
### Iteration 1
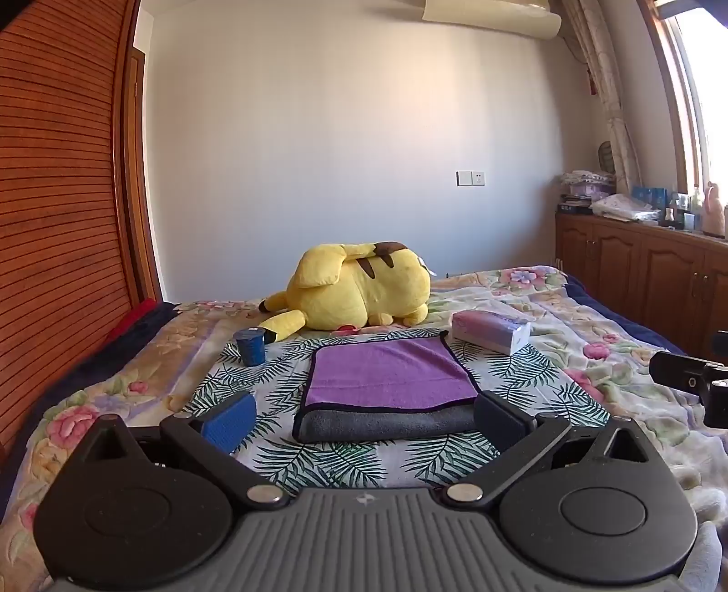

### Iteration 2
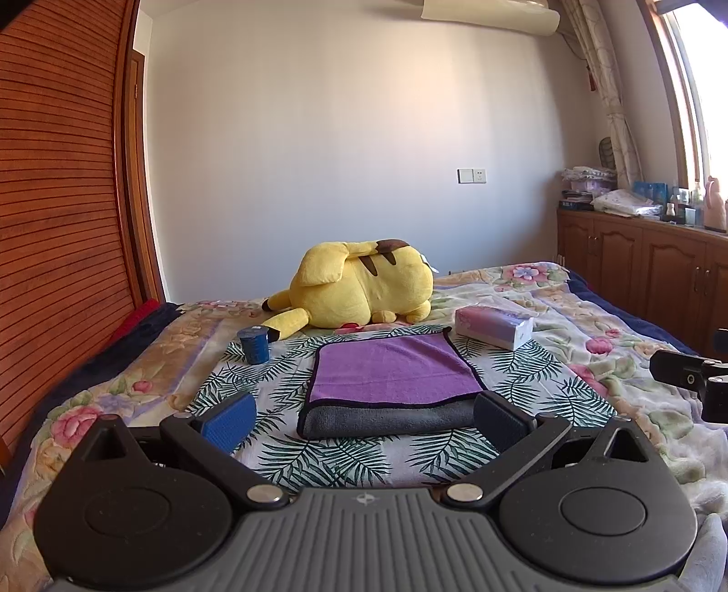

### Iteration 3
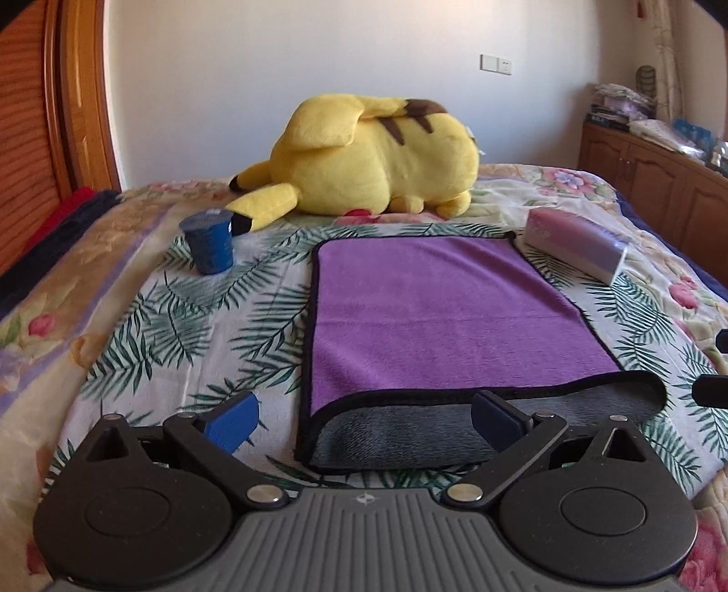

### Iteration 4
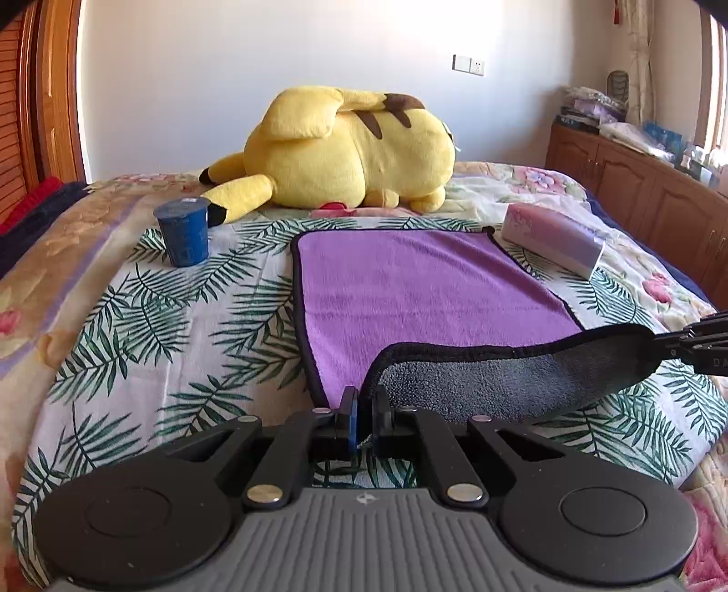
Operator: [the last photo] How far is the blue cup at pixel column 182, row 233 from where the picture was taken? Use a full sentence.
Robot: The distance from the camera to the blue cup at pixel column 182, row 233 is 12.6 inches.
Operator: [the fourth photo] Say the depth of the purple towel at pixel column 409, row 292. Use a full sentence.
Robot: The purple towel at pixel column 409, row 292 has a depth from the camera of 13.0 inches.
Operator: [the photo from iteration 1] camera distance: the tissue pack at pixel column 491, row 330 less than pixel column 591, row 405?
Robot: No.
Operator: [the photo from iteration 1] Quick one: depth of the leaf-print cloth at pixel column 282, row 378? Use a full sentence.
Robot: Judging by eye, the leaf-print cloth at pixel column 282, row 378 is 24.4 inches from the camera.
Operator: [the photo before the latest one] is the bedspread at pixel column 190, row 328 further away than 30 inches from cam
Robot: No.
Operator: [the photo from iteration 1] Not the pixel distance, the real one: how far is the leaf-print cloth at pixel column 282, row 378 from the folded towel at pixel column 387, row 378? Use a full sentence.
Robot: The direct distance between the leaf-print cloth at pixel column 282, row 378 and the folded towel at pixel column 387, row 378 works out to 7.8 inches.
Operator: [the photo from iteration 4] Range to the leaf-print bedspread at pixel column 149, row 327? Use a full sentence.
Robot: Relative to the camera, the leaf-print bedspread at pixel column 149, row 327 sits at a depth of 10.2 inches.
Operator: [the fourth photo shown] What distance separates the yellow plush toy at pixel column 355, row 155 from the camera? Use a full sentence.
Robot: From where the picture was taken, the yellow plush toy at pixel column 355, row 155 is about 20.8 inches away.
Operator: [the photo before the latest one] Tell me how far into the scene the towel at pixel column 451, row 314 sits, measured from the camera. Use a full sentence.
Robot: The towel at pixel column 451, row 314 is at a depth of 12.5 inches.
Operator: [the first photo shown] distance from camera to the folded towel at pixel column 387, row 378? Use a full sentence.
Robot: The distance between the lens and the folded towel at pixel column 387, row 378 is 23.2 inches.
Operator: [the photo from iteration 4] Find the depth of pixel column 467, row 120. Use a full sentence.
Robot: The camera sees pixel column 467, row 120 at a depth of 57.7 inches.
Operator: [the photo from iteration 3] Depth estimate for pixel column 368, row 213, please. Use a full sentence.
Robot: Measured from the camera, pixel column 368, row 213 is 22.5 inches away.
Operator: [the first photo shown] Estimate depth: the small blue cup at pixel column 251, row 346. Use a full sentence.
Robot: The estimated depth of the small blue cup at pixel column 251, row 346 from the camera is 25.9 inches.
